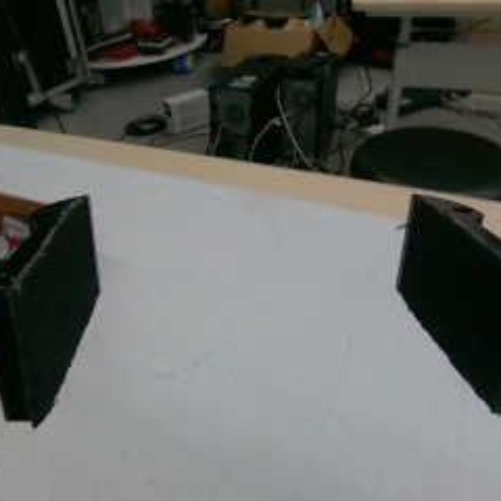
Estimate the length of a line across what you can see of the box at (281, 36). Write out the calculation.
Physical size: about 68.3 cm
Endpoints: (224, 42), (349, 30)
Size in the image = sqrt((349 - 224)^2 + (42 - 30)^2) = 126 px
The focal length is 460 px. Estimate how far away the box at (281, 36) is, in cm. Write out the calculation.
Depth = focal length * physical size / size in the image = 460 * 68.3 / 126 = 249.3 cm
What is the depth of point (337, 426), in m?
0.227
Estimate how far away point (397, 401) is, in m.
0.235
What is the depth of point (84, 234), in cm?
10.6
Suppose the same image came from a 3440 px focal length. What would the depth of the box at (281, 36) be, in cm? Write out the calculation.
Depth = focal length * physical size / size in the image = 3440 * 68.3 / 126 = 1864.7 cm
